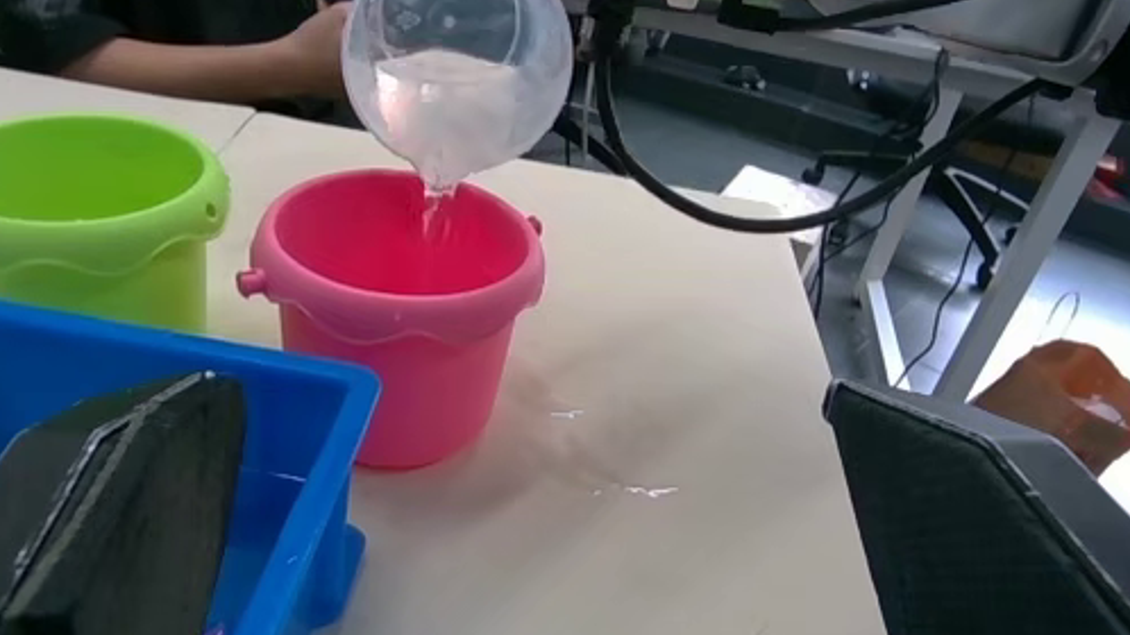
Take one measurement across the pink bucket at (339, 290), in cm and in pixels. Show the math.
Physical size ≈ 10.2 cm
Endpoints: (249, 252), (504, 361)
Size in the image = √((504 - 249)² + (361 - 252)²) = 277 px
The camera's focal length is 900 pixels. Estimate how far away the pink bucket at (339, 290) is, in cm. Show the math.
Distance from the camera = focal length · physical size / size in the image = 900 · 10.2 / 277 = 33.1 cm
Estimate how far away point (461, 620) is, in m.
0.311
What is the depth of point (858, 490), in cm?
9.7
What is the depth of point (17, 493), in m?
0.065
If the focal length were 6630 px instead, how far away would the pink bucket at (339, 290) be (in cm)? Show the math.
Distance from the camera = focal length · physical size / size in the image = 6630 · 10.2 / 277 = 244.1 cm
